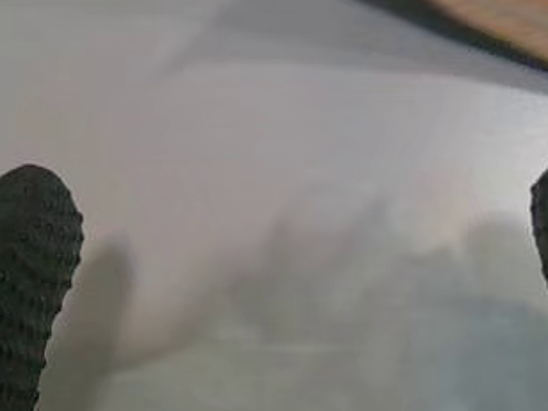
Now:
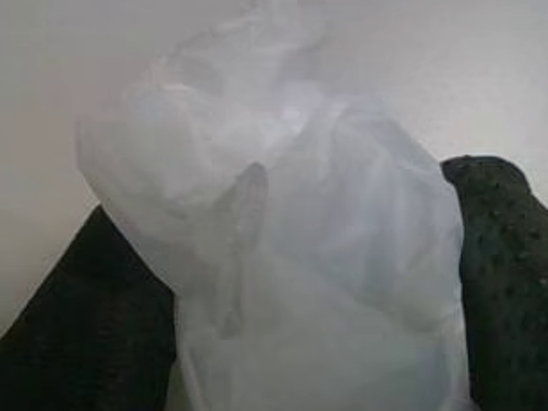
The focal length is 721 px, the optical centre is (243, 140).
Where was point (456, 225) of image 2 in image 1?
moved
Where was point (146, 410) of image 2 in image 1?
on the gripper
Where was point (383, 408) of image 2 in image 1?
out of view
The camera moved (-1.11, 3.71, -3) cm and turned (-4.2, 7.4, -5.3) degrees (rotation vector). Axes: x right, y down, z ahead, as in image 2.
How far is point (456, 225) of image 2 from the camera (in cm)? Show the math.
Same point in image 1: it moved, so can't triangulate
Estimated depth ≈ 7.3 cm
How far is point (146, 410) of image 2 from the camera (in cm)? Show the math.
Same point in image 1: it moves with the camera, so can't triangulate
Estimated depth ≈ 6.4 cm
